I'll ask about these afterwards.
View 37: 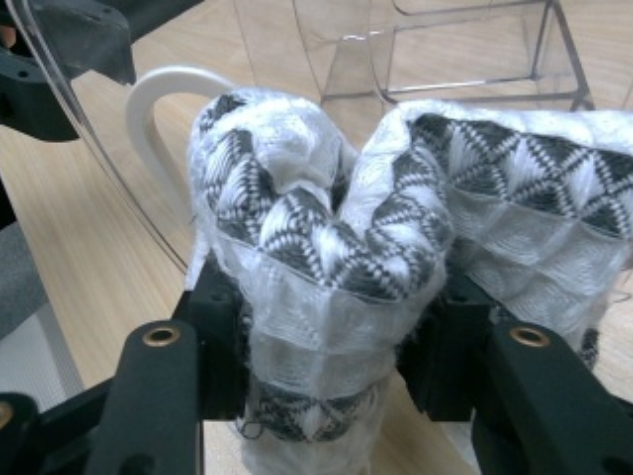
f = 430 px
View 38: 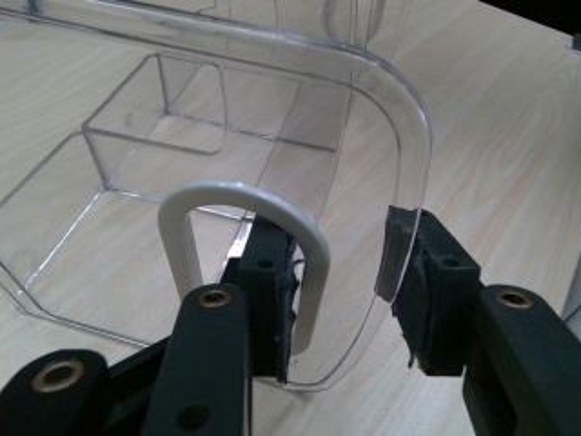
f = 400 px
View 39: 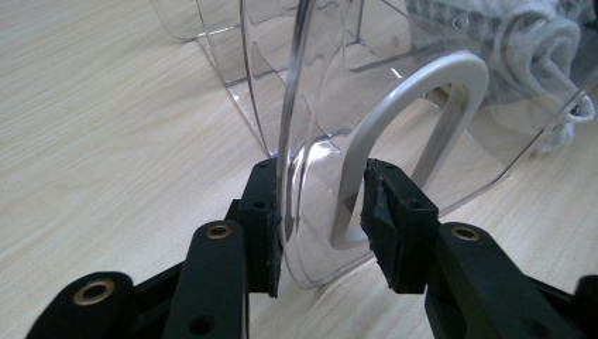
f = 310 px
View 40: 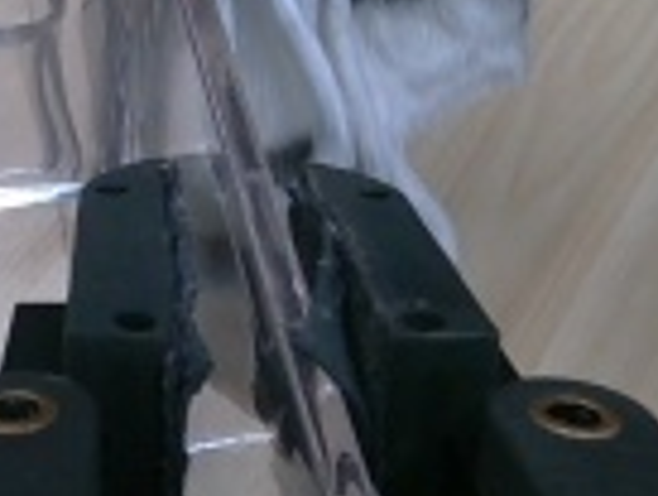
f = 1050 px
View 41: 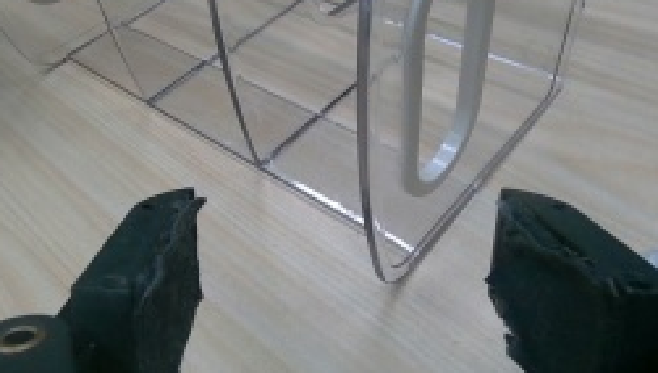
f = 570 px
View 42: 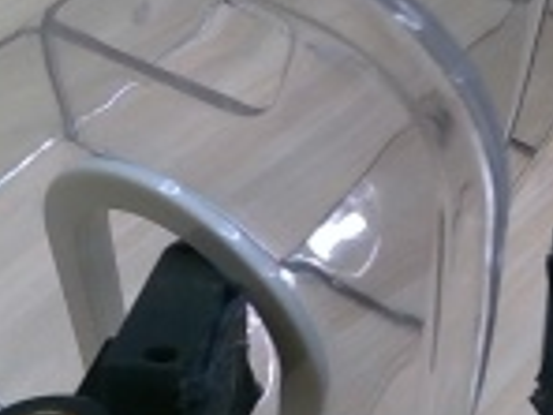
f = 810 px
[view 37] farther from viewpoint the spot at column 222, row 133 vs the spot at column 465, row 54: The spot at column 465, row 54
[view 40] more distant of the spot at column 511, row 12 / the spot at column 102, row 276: The spot at column 511, row 12
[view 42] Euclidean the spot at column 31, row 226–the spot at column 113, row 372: 0.161 m
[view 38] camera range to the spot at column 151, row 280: 0.191 m
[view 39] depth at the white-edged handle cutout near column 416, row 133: 0.201 m
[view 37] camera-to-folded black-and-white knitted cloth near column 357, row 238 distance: 0.062 m
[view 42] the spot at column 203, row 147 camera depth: 0.249 m
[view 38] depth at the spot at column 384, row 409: 0.161 m
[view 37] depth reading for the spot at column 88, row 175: 0.293 m
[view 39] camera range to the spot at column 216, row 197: 0.180 m
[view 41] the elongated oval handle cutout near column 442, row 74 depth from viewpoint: 0.279 m
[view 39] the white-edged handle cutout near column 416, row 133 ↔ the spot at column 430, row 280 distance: 0.143 m
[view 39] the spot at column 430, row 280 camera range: 0.075 m
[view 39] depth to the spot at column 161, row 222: 0.172 m
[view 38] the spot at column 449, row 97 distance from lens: 0.320 m
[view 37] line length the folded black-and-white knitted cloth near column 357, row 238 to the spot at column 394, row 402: 0.106 m
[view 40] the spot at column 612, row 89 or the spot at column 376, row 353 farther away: The spot at column 612, row 89
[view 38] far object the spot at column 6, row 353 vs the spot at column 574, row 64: The spot at column 574, row 64
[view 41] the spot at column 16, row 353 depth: 0.060 m
